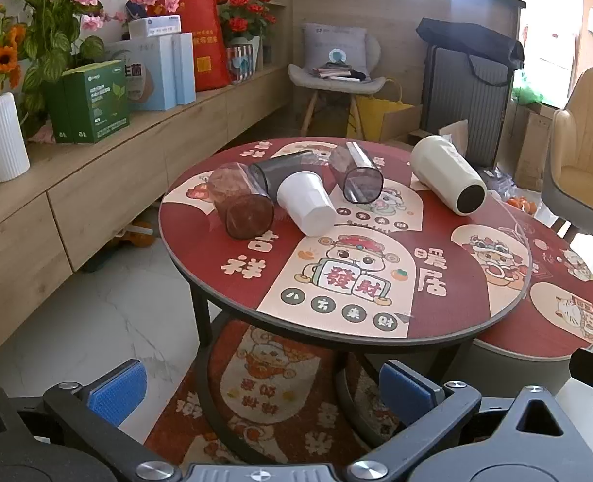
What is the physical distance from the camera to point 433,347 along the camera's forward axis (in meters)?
0.331

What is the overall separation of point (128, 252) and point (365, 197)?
36.51 inches

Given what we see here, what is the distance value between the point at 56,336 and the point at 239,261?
30.81 inches

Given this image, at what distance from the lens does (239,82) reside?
1402mm

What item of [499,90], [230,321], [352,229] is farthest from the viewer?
[499,90]

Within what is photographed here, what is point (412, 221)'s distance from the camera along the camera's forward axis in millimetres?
515

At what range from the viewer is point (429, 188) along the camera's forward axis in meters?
0.591

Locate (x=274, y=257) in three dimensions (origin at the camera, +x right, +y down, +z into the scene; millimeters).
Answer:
(-26, 19, 422)

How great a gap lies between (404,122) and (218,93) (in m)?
0.943

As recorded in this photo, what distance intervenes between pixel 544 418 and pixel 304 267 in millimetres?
345

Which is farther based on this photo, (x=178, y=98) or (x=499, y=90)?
(x=499, y=90)

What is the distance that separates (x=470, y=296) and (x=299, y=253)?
0.209m

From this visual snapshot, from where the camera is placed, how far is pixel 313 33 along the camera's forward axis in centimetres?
172.1

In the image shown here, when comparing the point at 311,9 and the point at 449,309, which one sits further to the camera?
the point at 311,9

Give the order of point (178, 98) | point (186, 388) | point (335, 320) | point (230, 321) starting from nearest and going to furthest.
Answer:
1. point (335, 320)
2. point (186, 388)
3. point (230, 321)
4. point (178, 98)

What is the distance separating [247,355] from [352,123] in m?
1.469

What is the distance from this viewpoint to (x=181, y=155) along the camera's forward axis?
112.7cm

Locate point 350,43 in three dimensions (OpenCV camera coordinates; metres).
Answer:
(0.307, -1.054, 1.715)

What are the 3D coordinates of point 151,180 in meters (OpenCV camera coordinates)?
(-0.419, -0.185, 0.993)

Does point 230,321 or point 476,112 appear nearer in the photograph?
point 230,321

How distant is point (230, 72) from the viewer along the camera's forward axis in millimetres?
1340

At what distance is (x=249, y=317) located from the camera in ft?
1.143

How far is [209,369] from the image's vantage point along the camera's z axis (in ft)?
2.550
